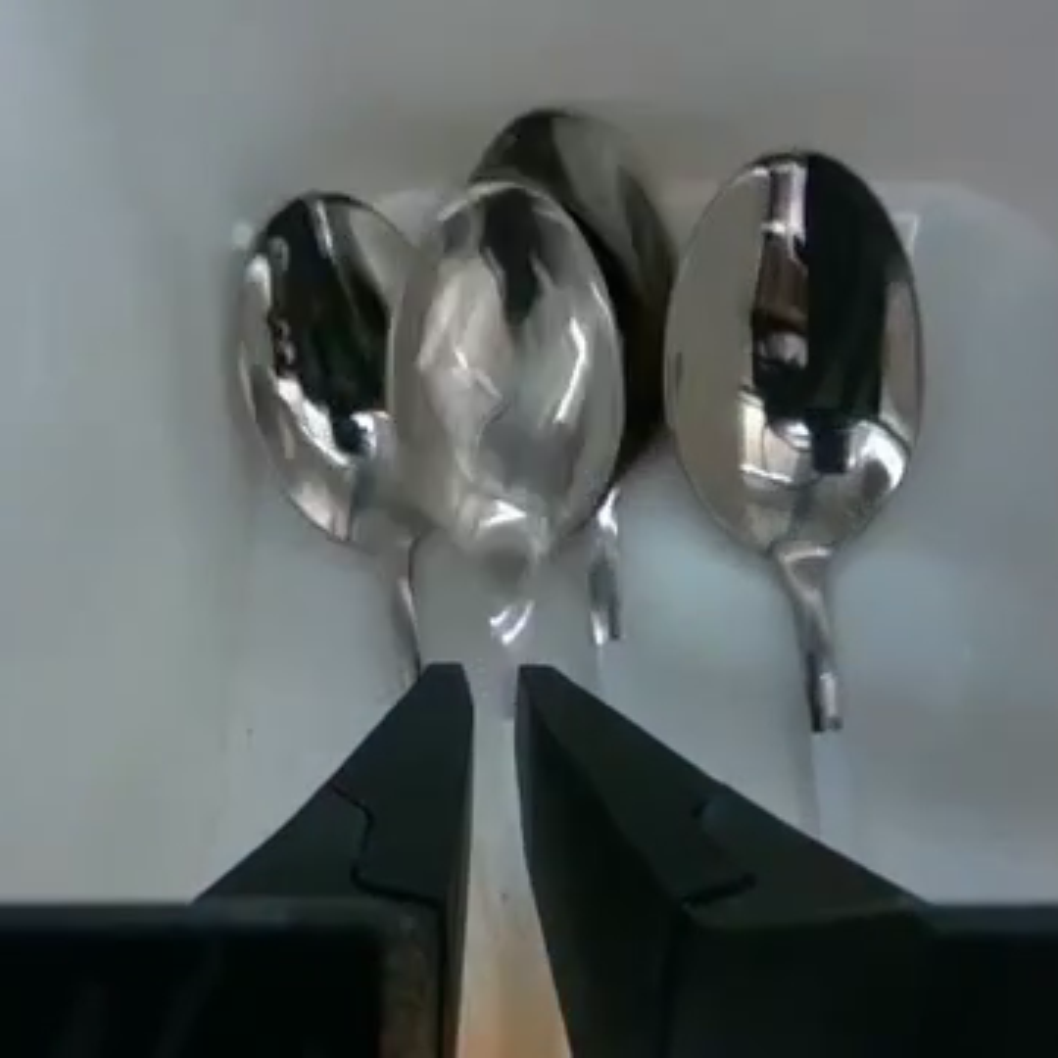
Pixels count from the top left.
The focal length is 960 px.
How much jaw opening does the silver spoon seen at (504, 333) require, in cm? Just about 3 cm.
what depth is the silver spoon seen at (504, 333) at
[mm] 128 mm from the camera.
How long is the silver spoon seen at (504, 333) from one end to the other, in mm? Maybe 55 mm.
